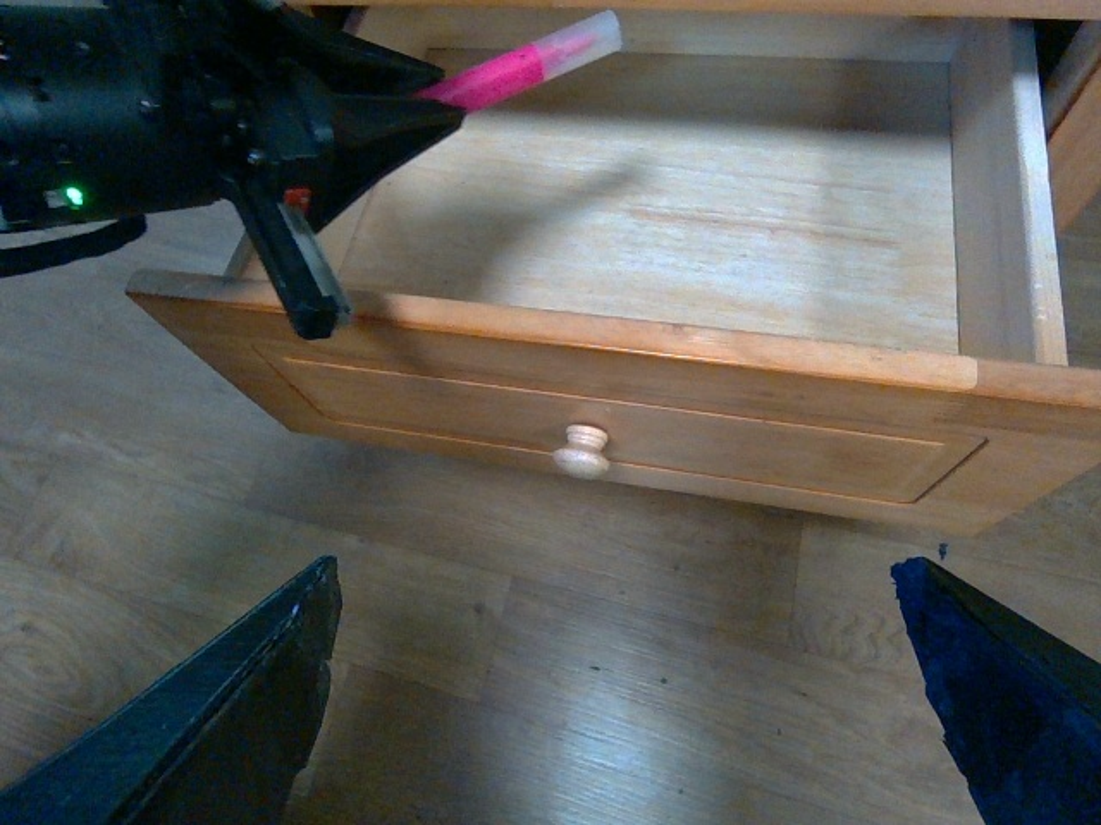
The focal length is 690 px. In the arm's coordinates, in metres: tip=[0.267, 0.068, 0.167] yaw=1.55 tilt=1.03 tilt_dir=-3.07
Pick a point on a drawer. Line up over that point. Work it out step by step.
Drawer: at (750, 248)
Spot straight below the gripper: (649, 749)
Gap right in the picture ≈ 0.071 m
Gap up in the picture ≈ 0.230 m
Picture right, in the arm's axes = (cos(yaw), sin(yaw)) = (cos(1.55), sin(1.55)) = (0.021, 1.000)
Picture up, in the arm's axes = (-sin(yaw), cos(yaw)) = (-1.000, 0.021)
Move = gap right * picture right + gap up * picture up = 0.071 * (0.021, 1.000) + 0.230 * (-1.000, 0.021) = (-0.229, 0.076) m
Target = tip + move = (0.267, 0.068) + (-0.229, 0.076) = (0.038, 0.144) m
Distance to move = sqrt((-0.229)^2 + 0.076^2) = 0.241 m
Already lined up (within 0.02 m)? 0.241 >= 0.02, so no
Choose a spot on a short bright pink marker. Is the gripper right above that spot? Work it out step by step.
Short bright pink marker: at (587, 42)
Spot straight below the gripper: (649, 749)
Gap right in the picture ≈ -0.007 m
Gap up in the picture ≈ 0.268 m
Picture right, in the arm's axes = (cos(yaw), sin(yaw)) = (cos(1.55), sin(1.55)) = (0.021, 1.000)
Picture up, in the arm's axes = (-sin(yaw), cos(yaw)) = (-1.000, 0.021)
Move = gap right * picture right + gap up * picture up = -0.007 * (0.021, 1.000) + 0.268 * (-1.000, 0.021) = (-0.268, -0.001) m
Target = tip + move = (0.267, 0.068) + (-0.268, -0.001) = (-0.001, 0.067) m
Distance to move = sqrt((-0.268)^2 + (-0.001)^2) = 0.268 m
Lined up (within 0.02 m)? 0.268 >= 0.02, so no
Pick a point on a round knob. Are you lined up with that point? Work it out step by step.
Round knob: at (578, 459)
Spot straight below the gripper: (649, 749)
Gap right in the picture ≈ -0.020 m
Gap up in the picture ≈ 0.094 m
Picture right, in the arm's axes = (cos(yaw), sin(yaw)) = (cos(1.55), sin(1.55)) = (0.021, 1.000)
Picture up, in the arm's axes = (-sin(yaw), cos(yaw)) = (-1.000, 0.021)
Move = gap right * picture right + gap up * picture up = -0.020 * (0.021, 1.000) + 0.094 * (-1.000, 0.021) = (-0.094, -0.018) m
Target = tip + move = (0.267, 0.068) + (-0.094, -0.018) = (0.173, 0.050) m
Distance to move = sqrt((-0.094)^2 + (-0.018)^2) = 0.096 m
Lined up (within 0.02 m)? 0.096 >= 0.02, so no
